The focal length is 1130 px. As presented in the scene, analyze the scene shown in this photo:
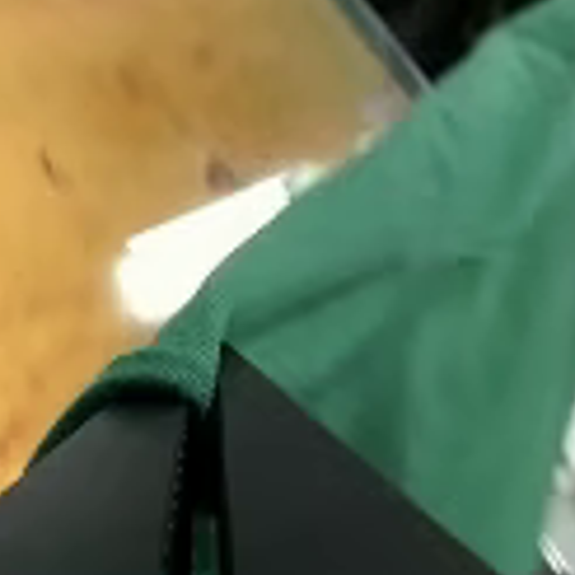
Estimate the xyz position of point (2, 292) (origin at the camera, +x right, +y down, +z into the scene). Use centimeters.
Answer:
(-20.1, 0.4, 78.3)

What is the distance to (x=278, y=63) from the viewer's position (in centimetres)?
114.3

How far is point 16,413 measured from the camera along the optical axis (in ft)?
2.447

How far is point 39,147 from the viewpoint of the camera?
0.875m

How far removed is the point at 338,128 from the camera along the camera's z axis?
1158 millimetres

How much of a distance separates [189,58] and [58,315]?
351 millimetres

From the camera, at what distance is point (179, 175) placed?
0.965 metres

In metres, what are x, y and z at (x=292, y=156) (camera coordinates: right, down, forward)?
(0.005, -0.126, 1.083)

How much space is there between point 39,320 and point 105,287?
2.83 inches

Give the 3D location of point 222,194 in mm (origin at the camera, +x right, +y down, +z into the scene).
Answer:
(-58, -83, 989)

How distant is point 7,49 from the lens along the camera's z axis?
0.907m

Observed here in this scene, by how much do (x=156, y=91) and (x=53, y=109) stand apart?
122 millimetres

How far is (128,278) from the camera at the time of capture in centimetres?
86.9

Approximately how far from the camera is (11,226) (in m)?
0.817

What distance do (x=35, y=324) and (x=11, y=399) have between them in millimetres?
63

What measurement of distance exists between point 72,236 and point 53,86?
149 millimetres

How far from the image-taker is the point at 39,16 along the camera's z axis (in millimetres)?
953
